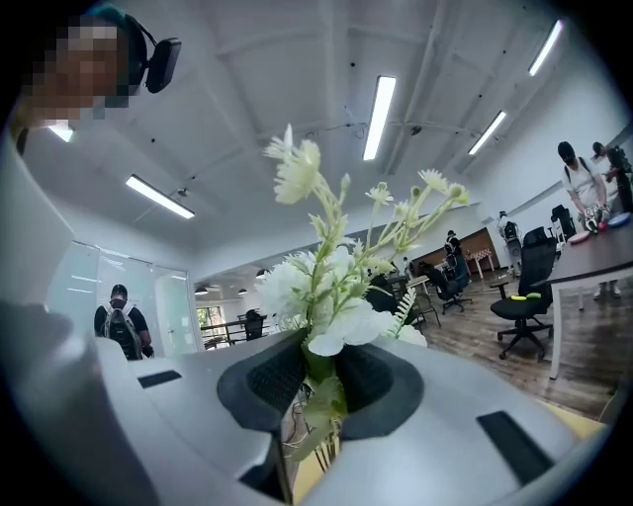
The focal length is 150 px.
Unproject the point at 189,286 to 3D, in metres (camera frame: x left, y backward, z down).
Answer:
(3.167, -2.967, 0.732)

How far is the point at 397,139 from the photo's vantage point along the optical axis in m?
2.51

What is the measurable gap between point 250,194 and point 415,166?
4629 mm

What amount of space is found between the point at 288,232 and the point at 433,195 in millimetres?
4098

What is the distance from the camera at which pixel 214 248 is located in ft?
10.93

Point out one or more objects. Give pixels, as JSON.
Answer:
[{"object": "flowers", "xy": [336, 297]}]

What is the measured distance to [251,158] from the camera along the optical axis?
8.327 feet

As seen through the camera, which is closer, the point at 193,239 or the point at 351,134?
the point at 351,134

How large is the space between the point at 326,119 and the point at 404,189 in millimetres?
2604

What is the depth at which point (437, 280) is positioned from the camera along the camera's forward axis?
2577 millimetres

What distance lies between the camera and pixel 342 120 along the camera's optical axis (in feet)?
7.15

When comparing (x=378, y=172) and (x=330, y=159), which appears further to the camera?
(x=378, y=172)

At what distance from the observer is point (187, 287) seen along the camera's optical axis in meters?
2.94

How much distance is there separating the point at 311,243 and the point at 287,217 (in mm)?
869

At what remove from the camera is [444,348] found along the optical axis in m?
1.47

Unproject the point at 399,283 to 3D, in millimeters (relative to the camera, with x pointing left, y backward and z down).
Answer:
(-1798, -3069, 599)

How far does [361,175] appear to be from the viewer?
3.60 meters
